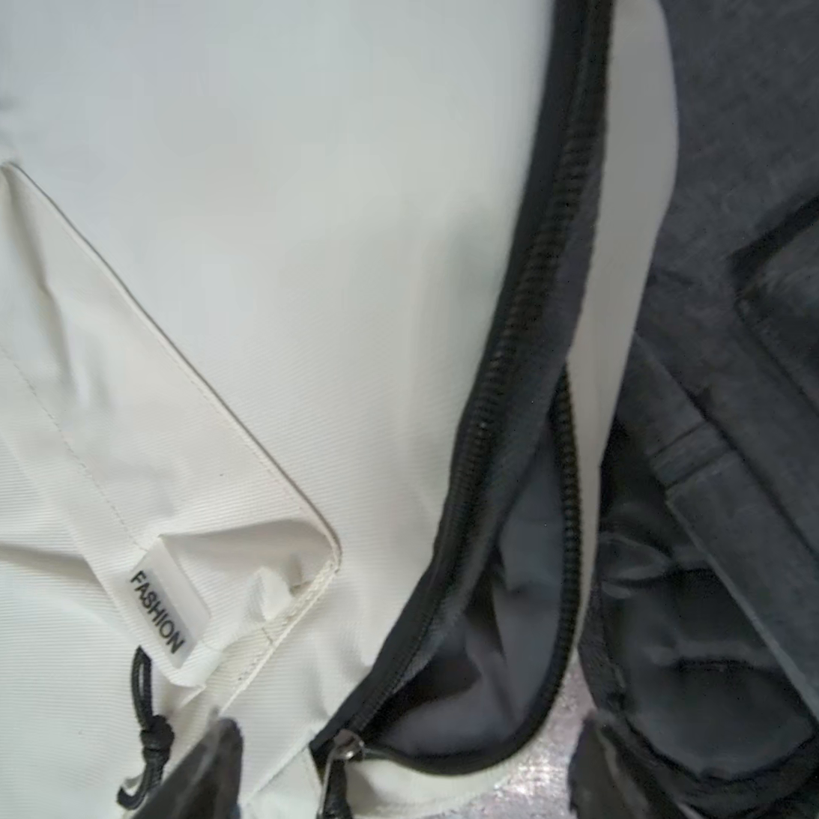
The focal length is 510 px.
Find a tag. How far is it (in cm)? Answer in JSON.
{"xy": [163, 591], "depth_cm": 16.1}
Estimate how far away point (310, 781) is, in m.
0.155
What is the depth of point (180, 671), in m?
0.158
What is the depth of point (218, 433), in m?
0.160
